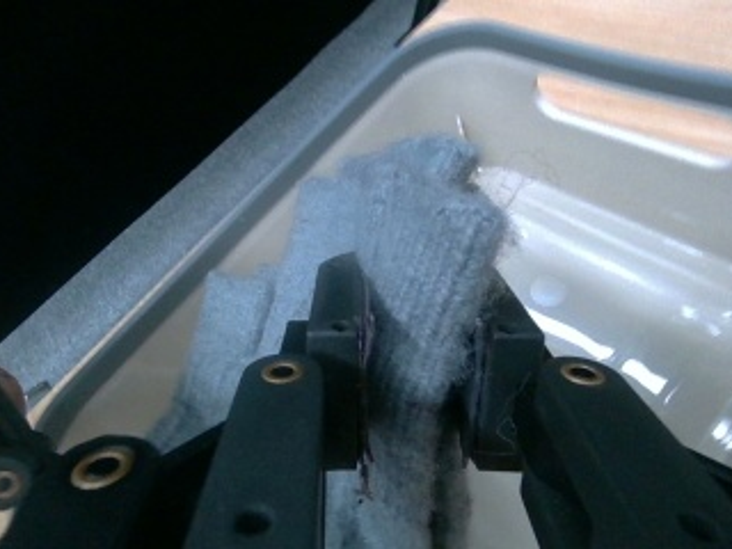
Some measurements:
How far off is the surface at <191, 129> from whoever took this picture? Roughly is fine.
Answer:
Roughly 122 cm
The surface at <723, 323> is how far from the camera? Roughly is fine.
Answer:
Roughly 20 cm
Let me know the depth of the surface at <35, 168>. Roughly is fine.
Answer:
Roughly 104 cm
